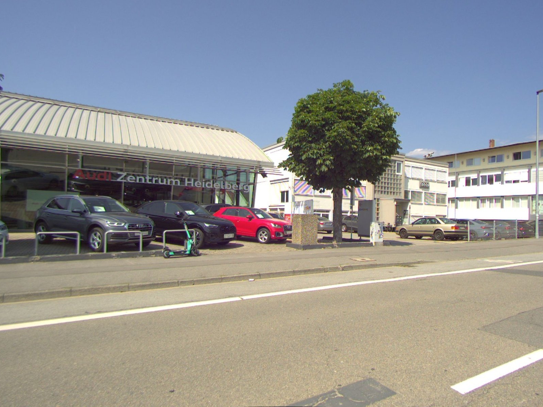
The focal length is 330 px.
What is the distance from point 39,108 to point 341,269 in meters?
18.7

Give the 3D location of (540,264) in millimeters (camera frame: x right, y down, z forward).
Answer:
(8193, 1769, 9812)

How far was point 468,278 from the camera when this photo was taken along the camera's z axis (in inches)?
290

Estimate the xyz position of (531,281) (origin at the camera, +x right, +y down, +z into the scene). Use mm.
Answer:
(5633, 1630, 6989)

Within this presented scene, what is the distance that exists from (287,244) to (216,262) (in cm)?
466

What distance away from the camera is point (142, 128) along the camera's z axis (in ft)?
66.0

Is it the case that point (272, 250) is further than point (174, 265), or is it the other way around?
point (272, 250)

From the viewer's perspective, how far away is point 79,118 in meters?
18.9

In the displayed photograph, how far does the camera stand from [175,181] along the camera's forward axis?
1773 centimetres

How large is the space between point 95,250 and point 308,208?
8.59 metres

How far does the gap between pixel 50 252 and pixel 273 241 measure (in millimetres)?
8050

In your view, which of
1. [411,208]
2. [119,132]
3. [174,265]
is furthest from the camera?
[411,208]

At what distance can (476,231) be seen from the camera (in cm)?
2063

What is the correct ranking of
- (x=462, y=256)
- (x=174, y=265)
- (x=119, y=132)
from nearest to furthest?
1. (x=174, y=265)
2. (x=462, y=256)
3. (x=119, y=132)

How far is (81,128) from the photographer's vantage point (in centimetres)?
1752

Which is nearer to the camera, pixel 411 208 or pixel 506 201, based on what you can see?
pixel 411 208

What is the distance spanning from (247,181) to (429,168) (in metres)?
33.1

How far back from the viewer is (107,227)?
33.2 ft

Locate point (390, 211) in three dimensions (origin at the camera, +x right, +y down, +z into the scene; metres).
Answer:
(13.15, 0.89, 36.31)

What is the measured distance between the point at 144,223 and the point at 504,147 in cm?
5439

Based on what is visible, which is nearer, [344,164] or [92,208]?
[92,208]

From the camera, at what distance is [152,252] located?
10.2 metres

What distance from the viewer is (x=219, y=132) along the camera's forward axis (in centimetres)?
2432
